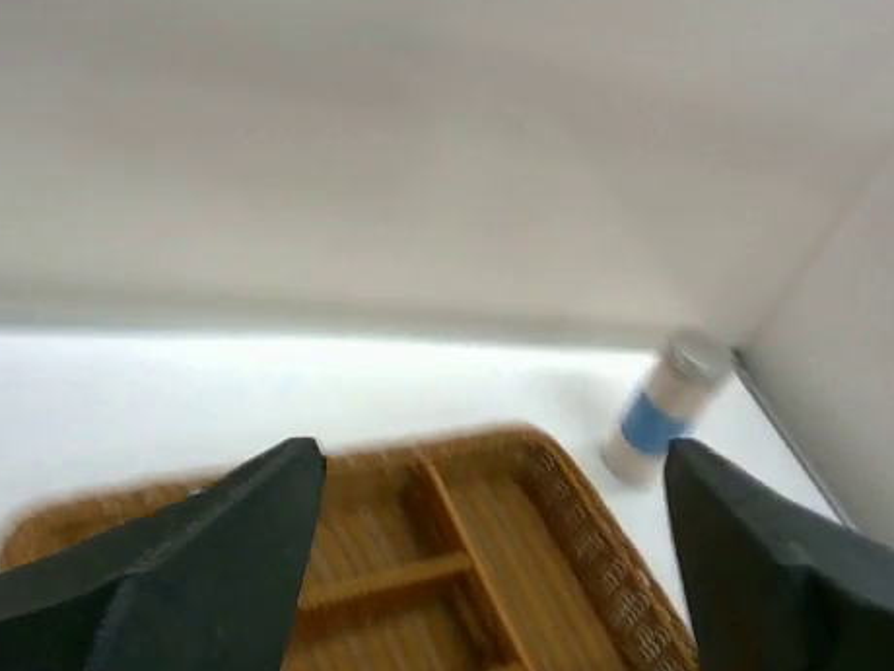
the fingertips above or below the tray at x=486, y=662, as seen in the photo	Above.
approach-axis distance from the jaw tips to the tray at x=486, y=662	3.6 inches.
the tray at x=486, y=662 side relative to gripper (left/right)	Left.
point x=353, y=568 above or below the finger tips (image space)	Below.
